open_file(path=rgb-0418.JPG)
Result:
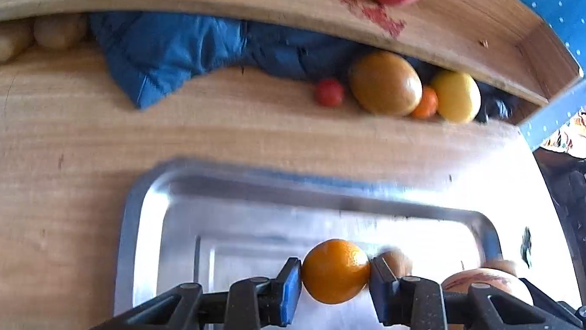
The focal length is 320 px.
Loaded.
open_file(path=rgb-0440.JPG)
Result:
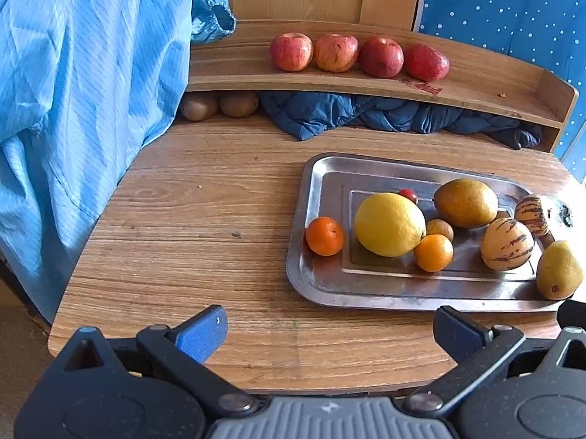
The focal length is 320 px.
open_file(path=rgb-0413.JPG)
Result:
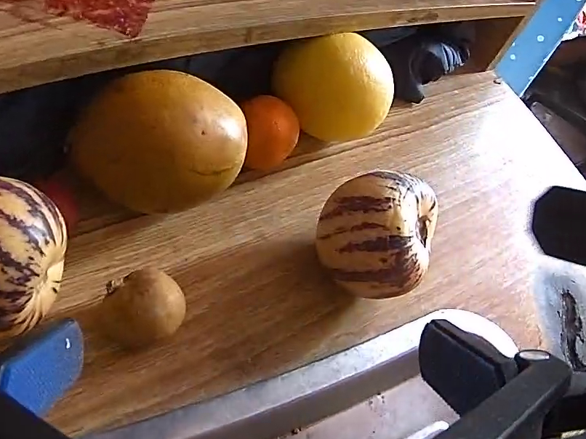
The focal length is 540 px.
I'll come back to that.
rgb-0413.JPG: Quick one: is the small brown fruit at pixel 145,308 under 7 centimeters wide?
Yep.
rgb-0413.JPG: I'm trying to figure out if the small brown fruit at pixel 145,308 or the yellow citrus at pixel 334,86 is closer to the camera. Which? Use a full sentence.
Looking at the small brown fruit at pixel 145,308 and the yellow citrus at pixel 334,86, the camera sits closer to the small brown fruit.
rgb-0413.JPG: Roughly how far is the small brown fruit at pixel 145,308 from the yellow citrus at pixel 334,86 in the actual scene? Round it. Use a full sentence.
The distance from the small brown fruit at pixel 145,308 to the yellow citrus at pixel 334,86 is 13 centimeters.
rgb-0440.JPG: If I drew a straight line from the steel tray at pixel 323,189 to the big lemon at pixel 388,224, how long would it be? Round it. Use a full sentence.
The segment joining the steel tray at pixel 323,189 and the big lemon at pixel 388,224 has a length of 11 centimeters.
